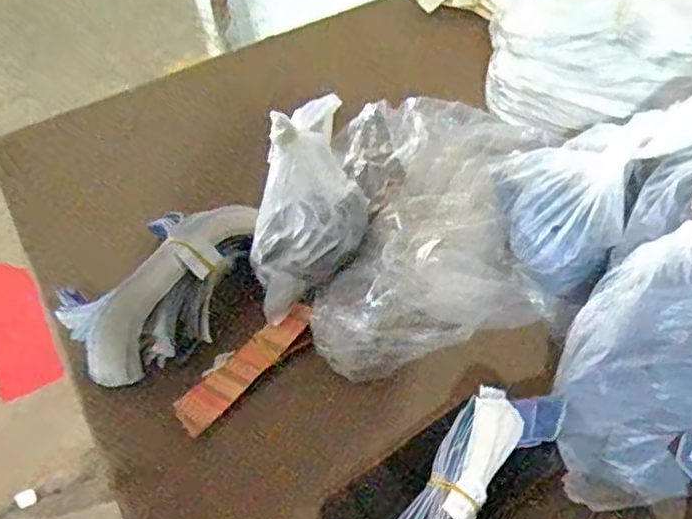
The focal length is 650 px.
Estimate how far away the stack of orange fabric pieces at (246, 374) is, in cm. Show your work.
Endpoints: (180, 423), (311, 309)
True size: about 13.4 cm
Size in the image = sqrt((311 - 180)^2 + (423 - 309)^2) = 174 px
Depth = focal length * true size / size in the image = 650 * 13.4 / 174 = 50.1 cm
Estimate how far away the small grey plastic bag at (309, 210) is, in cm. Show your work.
Endpoints: (310, 100), (279, 321)
True size: about 17.9 cm
Size in the image = sqrt((310 - 279)^2 + (321 - 100)^2) = 223 px
Depth = focal length * true size / size in the image = 650 * 17.9 / 223 = 52.2 cm
